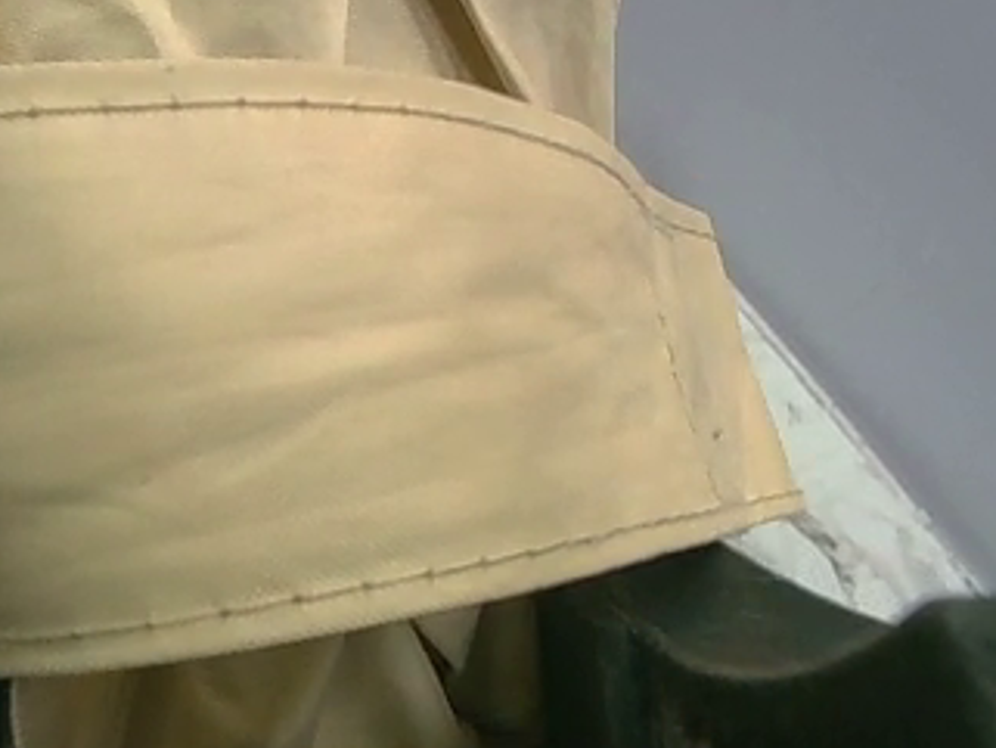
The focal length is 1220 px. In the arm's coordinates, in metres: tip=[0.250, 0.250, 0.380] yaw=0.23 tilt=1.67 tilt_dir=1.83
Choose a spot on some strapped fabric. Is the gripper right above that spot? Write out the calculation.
Strapped fabric: at (224, 358)
Where the gripper would land: (303, 397)
Gap right in the image ≈ -0.019 m
Gap up in the image ≈ -0.040 m (measured in the arm's xy plane; from this camera angle, the point appears above the landing spot)
Image right, in the arm's axes = (cos(yaw), sin(yaw)) = (cos(0.23), sin(0.23)) = (0.974, 0.228)
Image up, in the arm's axes = (-sin(yaw), cos(yaw)) = (-0.228, 0.974)
Move = gap right * image right + gap up * image up = -0.019 * (0.974, 0.228) + (-0.040) * (-0.228, 0.974) = (-0.009, -0.043) m
Goal = tip + move = (0.250, 0.250) + (-0.009, -0.043) = (0.241, 0.207) m
Distance to move = sqrt((-0.009)^2 + (-0.043)^2) = 0.044 m
Lined up (within 0.02 m)? 0.044 >= 0.02, so no
